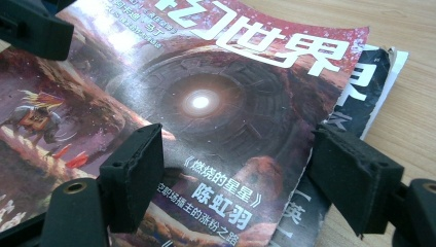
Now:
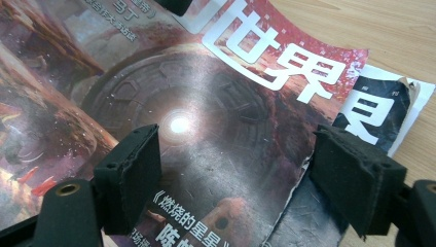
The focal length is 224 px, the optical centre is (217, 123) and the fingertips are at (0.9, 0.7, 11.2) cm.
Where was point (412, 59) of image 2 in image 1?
[387, 38]
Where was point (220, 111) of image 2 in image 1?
[237, 88]
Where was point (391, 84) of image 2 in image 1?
[373, 53]
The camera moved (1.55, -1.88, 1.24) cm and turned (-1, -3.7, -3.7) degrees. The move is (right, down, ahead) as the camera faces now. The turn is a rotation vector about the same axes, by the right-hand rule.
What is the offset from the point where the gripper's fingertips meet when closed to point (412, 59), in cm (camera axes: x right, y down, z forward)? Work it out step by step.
In image 1: (387, 38)
Lens distortion: small
Corrected for the turn = (387, 38) rotated by (1, 3.7, 3.7) degrees = (418, 41)
Parallax in y = 41 − 59 = -18 px
Pixels from centre = 41 − 123 = -82 px
Depth = (focal length × move down − pixels from centre × move ahead) / parallax = (224 × (-1.88) − (-82) × 1.24) / (-18) = (-421.12 − (-101.68)) / (-18) = -319.44 / (-18) = 17.7 cm
Right of the camera ≈ 15.6 cm
Down from the camera ≈ -5.1 cm
From the fingertips = (right, down, depth) − fingertips = (15.6, -5.1, 17.7) − (0.9, 0.7, 11.2) = (14.7, -5.8, 6.5) cm
If I closed now, would that point be between the fingertips? no
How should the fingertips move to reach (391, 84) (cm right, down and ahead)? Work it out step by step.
In image 1: (373, 53)
Lens distortion: small
Corrected for the turn = (373, 53) rotated by (1, 3.7, 3.7) degrees = (401, 56)
Parallax in y = 56 − 84 = -28 px
Pixels from centre = 56 − 123 = -67 px
Depth = (focal length × move down − pixels from centre × move ahead) / parallax = (224 × (-1.88) − (-67) × 1.24) / (-28) = (-421.12 − (-83.08)) / (-28) = -338.04 / (-28) = 12.1 cm
Right of the camera = (x − centre x) × depth / focal length = (391 − 217) × 12.1 / 224 = 9.4 cm
Down from the camera = (y − centre y) × depth / focal length = (84 − 123) × 12.1 / 224 = -2.1 cm
From the fingertips = (right, down, depth) − fingertips = (9.4, -2.1, 12.1) − (0.9, 0.7, 11.2) = (8.5, -2.8, 0.9) cm
If I closed now, would that point be between the fingertips? no
